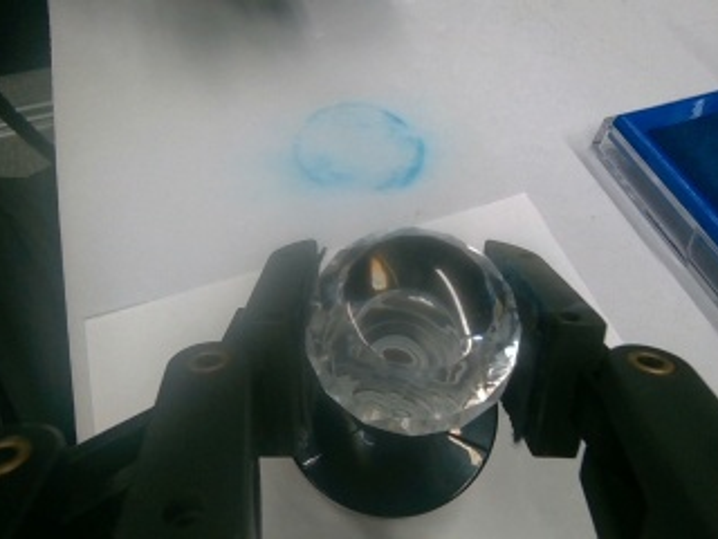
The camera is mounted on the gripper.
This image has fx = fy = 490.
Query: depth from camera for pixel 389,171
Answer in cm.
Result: 18 centimetres
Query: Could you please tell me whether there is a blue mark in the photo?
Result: Yes, there is.
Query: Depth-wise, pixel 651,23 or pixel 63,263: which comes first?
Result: Pixel 63,263
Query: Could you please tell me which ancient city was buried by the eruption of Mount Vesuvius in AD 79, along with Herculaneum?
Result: The Roman city of Pompeii was buried by that eruption.
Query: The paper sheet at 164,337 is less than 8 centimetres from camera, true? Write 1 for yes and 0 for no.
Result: 0
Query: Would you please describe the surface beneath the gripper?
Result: It is a white surface with a sheet of white paper lying on it.
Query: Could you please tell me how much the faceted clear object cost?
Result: I can't tell its price from the photo.
